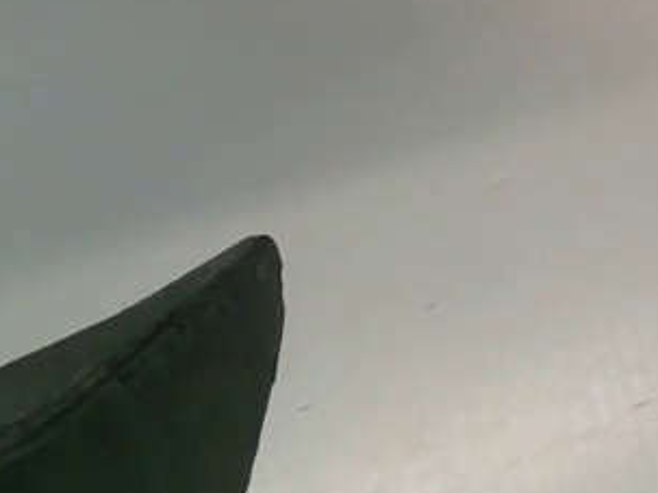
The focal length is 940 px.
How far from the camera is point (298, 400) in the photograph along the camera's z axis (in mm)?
231

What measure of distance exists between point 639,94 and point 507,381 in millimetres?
81

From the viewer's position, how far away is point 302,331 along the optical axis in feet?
0.75

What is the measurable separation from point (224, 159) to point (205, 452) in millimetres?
109

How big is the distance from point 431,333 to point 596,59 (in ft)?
0.26

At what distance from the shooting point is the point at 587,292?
23.6cm

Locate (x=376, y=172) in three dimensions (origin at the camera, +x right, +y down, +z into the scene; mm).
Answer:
(12, -18, 226)

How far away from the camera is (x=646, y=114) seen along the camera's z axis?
23.1cm

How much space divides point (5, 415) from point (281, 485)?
5.96 inches

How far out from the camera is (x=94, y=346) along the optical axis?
0.11 metres

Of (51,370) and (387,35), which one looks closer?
(51,370)

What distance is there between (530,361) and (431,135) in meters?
0.06

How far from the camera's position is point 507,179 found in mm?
229

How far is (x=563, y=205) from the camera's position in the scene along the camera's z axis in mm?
232

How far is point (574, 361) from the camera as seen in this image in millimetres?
238

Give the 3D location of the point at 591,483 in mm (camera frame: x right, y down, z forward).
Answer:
(69, 62, 243)

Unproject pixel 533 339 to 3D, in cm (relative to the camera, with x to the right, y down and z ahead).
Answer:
(5.2, 2.4, 23.6)

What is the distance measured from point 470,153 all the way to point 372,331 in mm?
49

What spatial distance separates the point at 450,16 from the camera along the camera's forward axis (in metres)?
0.22
